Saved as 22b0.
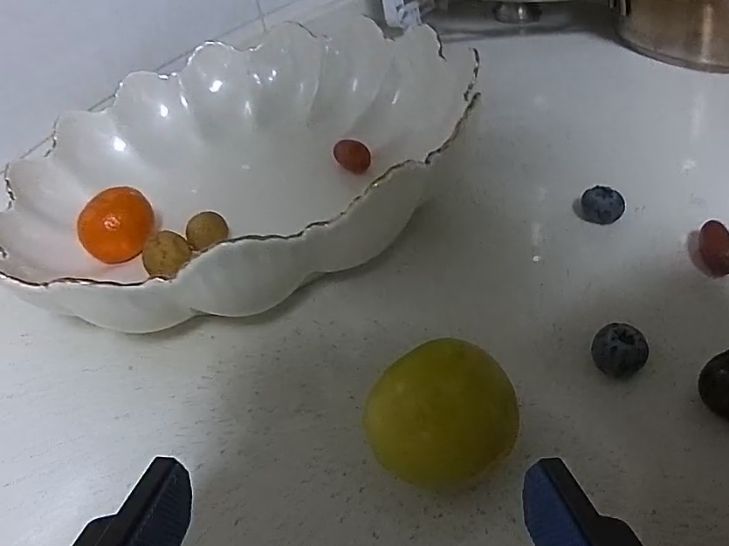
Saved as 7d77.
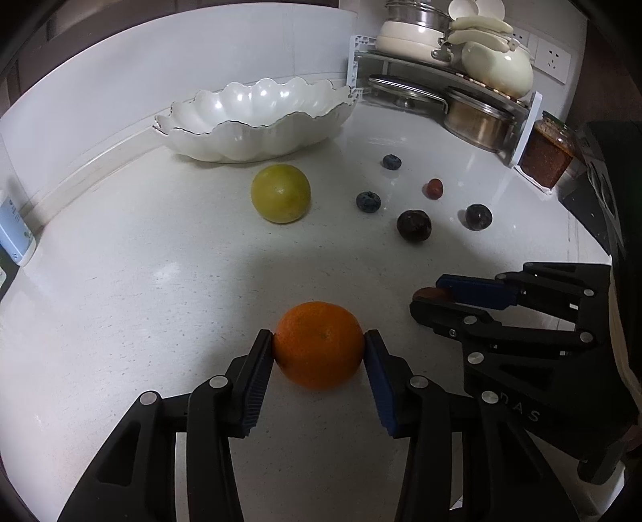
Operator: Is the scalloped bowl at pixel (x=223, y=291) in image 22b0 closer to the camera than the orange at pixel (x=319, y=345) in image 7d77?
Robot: no
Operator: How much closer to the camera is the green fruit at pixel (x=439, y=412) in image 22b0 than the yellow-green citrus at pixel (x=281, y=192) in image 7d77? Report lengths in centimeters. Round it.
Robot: 3 centimeters
